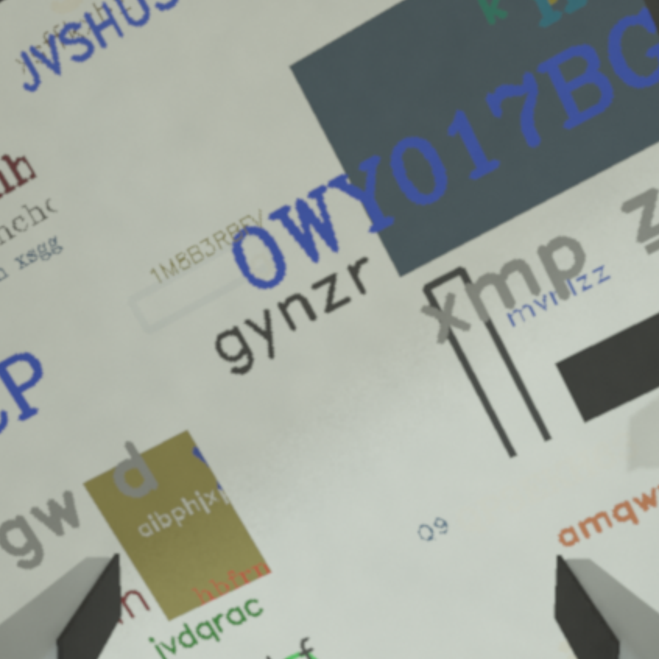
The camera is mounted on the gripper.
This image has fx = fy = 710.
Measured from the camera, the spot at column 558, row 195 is 5.2 inches away.
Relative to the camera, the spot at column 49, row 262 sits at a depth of 5.5 inches.
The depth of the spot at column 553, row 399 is 5.5 inches.
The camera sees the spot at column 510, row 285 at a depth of 5.3 inches.
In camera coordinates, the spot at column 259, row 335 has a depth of 5.5 inches.
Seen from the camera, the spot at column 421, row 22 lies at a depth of 5.0 inches.
